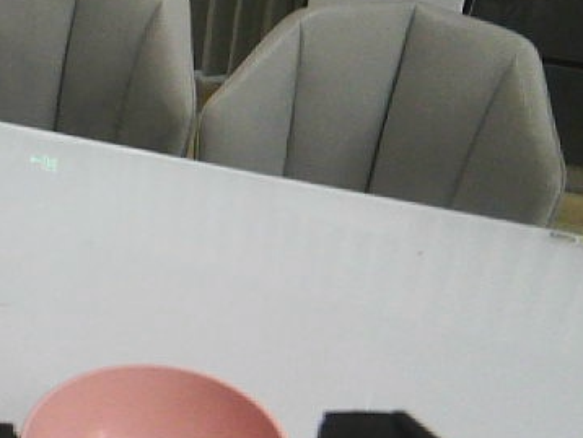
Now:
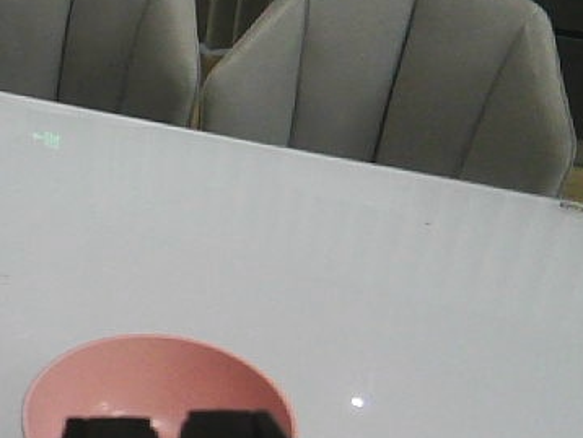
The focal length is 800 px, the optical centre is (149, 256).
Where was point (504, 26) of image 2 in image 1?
[494, 61]
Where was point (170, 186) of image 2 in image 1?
[166, 215]
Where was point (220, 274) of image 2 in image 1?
[216, 303]
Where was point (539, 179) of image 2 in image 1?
[530, 208]
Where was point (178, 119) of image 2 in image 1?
[175, 147]
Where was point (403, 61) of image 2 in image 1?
[395, 92]
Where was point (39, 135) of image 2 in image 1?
[38, 164]
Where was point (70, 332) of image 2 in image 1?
[68, 361]
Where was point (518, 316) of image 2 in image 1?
[510, 346]
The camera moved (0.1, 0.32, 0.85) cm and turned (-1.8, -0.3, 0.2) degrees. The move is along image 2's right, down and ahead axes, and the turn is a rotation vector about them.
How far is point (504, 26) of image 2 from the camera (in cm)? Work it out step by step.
Match in image 1: (494, 61)
Lens distortion: small
With the camera's turn undone = (494, 61) rotated by (1.8, 0.3, -0.2) degrees = (501, 32)
Shift in y = 32 - 26 = 6 px, too small to triangulate
Depth by eye ≈ 104.4 cm
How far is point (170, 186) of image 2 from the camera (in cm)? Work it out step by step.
Match in image 1: (166, 215)
Lens distortion: small
With the camera's turn undone = (166, 215) rotated by (1.8, 0.3, -0.2) degrees = (170, 190)
Shift in y = 190 - 186 = 4 px, too small to triangulate
Depth by eye ≈ 78.1 cm
